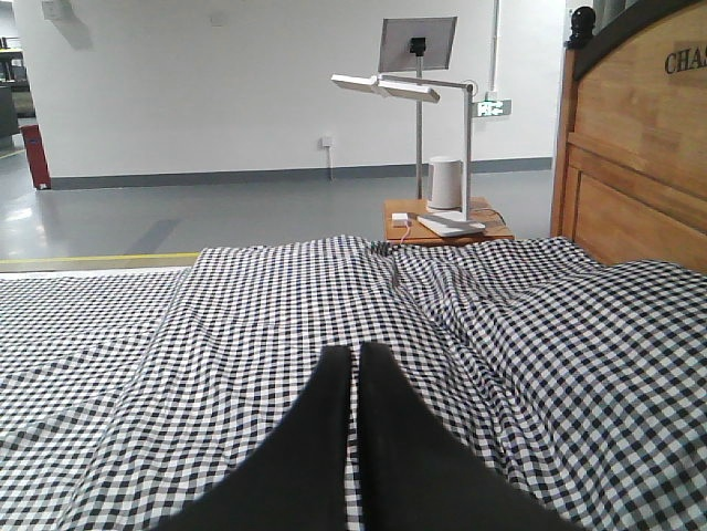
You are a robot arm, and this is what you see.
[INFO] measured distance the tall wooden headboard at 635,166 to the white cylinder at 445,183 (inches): 32.5
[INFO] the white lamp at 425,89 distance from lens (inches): 56.1
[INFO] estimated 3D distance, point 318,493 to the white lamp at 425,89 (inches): 56.9
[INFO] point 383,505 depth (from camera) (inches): 2.8
